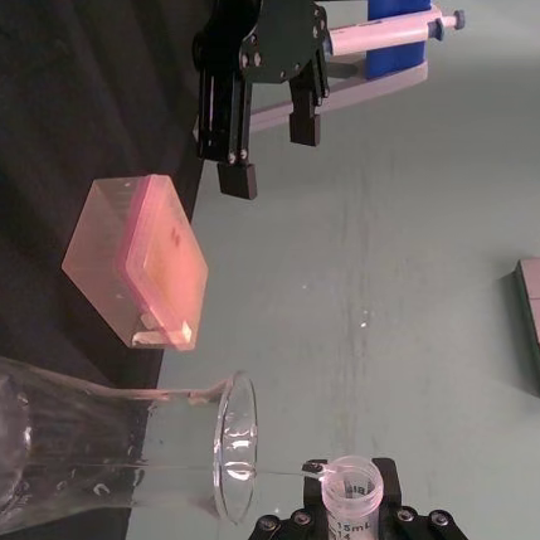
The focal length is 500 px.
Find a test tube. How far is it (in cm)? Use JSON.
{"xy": [350, 481], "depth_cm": 14.4}
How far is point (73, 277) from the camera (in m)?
0.323
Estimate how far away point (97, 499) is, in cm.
14.0
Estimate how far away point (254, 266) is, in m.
0.959
